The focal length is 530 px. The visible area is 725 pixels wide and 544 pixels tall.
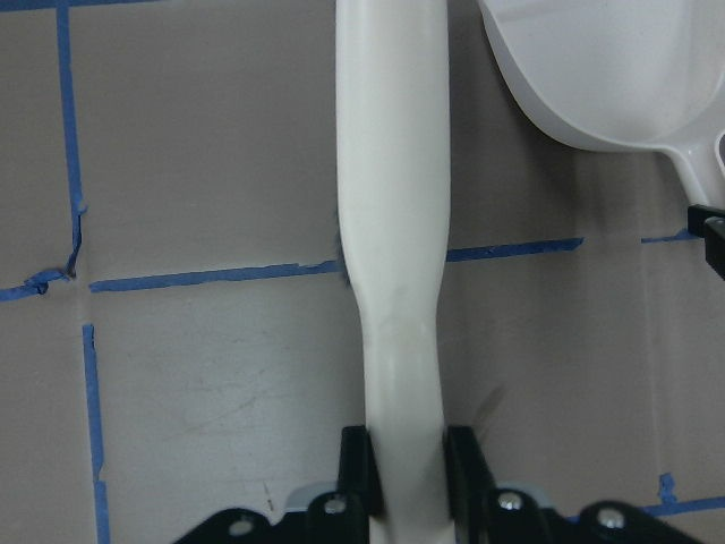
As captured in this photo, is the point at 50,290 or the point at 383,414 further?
the point at 50,290

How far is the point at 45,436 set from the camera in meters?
0.432

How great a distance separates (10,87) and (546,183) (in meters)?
0.457

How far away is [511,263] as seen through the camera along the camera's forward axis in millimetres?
454

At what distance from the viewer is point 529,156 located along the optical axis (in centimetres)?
45.6

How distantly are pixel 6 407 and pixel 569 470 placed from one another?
1.564 feet

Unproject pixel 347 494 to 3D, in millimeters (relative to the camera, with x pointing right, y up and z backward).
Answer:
(-4, -49, -117)

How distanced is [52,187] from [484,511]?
1.462 ft

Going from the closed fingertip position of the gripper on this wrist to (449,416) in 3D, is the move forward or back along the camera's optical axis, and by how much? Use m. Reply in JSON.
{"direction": "forward", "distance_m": 0.291}

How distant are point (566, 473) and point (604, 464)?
0.112 feet

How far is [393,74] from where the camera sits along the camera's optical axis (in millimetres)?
168

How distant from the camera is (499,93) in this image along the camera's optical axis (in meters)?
0.455

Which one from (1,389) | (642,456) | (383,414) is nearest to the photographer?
(383,414)

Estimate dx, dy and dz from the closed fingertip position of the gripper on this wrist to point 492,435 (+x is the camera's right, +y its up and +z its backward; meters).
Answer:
(0.097, -0.082, -0.292)

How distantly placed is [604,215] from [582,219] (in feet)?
0.064

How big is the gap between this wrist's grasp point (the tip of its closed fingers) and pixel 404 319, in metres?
0.044

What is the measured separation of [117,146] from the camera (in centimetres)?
43.6

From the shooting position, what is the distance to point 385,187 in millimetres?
166

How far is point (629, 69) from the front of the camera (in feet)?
1.504

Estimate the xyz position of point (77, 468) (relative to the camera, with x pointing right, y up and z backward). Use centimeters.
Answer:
(-23.8, -16.1, -43.3)

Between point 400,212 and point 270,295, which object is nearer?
point 400,212

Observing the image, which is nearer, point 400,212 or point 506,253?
point 400,212

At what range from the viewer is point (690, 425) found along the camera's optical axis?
462 millimetres

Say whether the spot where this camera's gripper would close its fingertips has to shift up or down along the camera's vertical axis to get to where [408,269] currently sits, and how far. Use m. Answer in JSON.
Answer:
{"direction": "up", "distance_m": 0.059}

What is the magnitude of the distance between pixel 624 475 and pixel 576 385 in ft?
0.296

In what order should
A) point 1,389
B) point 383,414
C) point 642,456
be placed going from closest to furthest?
point 383,414 < point 1,389 < point 642,456

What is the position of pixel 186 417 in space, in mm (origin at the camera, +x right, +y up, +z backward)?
(-149, -120, -438)
